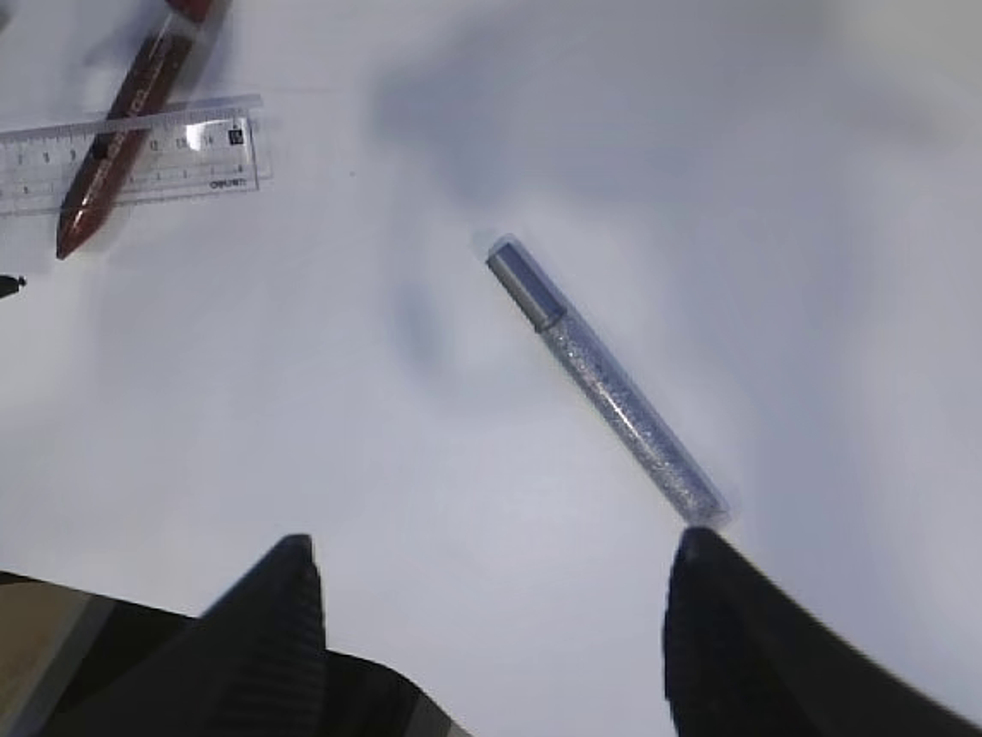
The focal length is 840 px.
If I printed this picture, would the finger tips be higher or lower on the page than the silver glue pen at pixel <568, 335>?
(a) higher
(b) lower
(b)

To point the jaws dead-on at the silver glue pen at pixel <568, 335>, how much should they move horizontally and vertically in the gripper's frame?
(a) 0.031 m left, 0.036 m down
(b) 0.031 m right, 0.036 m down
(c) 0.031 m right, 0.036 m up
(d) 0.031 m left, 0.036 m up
(b)

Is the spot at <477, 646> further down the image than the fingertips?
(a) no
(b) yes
(b)

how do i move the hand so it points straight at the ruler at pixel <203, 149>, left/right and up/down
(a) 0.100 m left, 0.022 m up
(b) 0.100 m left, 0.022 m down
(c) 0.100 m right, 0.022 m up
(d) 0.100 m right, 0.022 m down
(a)

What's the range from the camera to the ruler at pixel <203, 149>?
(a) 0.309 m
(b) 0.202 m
(a)

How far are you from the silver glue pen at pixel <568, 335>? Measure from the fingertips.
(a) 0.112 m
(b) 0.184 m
(b)

